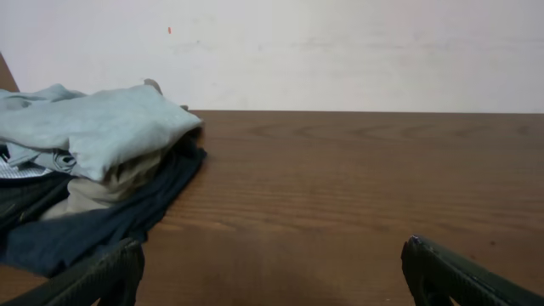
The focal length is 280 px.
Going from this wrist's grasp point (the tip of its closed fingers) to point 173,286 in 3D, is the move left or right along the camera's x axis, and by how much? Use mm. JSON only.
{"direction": "left", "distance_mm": 95}

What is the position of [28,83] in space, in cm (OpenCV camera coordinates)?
(-54.0, -15.4, 60.0)

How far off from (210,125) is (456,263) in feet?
1.711

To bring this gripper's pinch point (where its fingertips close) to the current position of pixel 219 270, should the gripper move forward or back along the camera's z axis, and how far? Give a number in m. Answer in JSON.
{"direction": "forward", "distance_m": 0.179}

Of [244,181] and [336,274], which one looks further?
[244,181]

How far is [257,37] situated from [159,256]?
1.409 ft

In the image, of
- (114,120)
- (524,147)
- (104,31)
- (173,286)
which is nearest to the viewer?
(173,286)

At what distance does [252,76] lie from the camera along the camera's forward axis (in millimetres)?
580

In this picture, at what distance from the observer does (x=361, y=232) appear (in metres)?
0.318

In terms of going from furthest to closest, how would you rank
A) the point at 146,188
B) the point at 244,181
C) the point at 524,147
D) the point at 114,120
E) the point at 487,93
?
the point at 487,93 → the point at 524,147 → the point at 244,181 → the point at 146,188 → the point at 114,120

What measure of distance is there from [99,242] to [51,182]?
3.28 inches

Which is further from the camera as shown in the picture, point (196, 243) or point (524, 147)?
point (524, 147)

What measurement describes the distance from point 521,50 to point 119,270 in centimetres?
75.2

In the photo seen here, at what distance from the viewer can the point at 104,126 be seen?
293 mm

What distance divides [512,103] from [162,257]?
0.747 meters

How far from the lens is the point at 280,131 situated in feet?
1.751

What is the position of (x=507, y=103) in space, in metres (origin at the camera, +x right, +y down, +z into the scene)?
(0.515, -0.112, 0.602)

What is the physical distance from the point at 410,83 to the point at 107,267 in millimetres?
633

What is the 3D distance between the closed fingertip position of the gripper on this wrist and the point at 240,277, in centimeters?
19.6

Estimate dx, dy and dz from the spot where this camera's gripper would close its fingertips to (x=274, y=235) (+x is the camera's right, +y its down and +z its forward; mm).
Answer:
(2, 59, 218)

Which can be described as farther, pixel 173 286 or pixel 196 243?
pixel 196 243

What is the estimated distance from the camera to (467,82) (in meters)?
0.579

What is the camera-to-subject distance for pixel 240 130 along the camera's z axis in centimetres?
53.7

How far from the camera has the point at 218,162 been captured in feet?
1.443

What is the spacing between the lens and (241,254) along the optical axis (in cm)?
29.2

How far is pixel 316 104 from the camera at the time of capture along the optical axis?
61.1cm

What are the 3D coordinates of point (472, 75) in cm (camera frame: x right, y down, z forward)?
(41.4, -16.5, 57.2)
